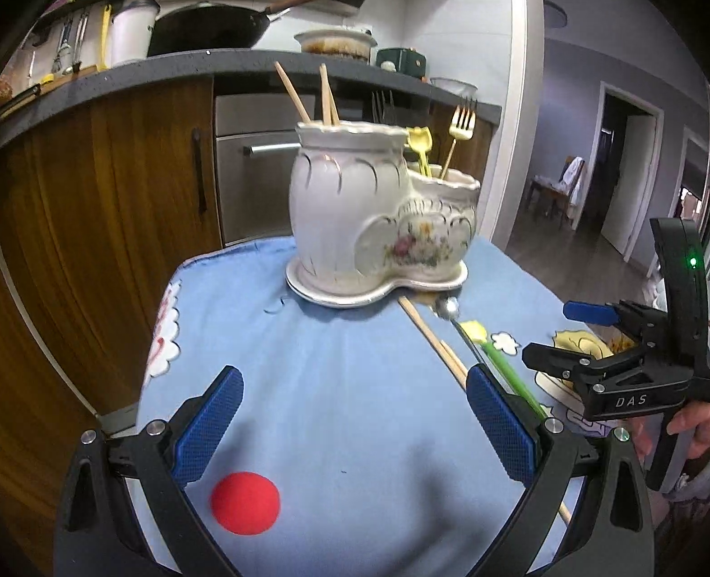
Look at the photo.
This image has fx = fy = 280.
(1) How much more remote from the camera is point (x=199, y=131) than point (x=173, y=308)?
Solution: about 14.4 cm
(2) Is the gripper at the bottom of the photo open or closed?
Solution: The gripper is open.
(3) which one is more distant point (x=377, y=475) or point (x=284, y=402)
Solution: point (x=284, y=402)
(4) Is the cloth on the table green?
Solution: No, it's blue.
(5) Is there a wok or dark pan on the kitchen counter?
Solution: Yes, a dark pan is sitting on the counter.
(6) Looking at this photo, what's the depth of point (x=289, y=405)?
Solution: about 15.9 cm
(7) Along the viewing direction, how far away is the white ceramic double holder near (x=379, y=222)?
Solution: about 18.9 cm
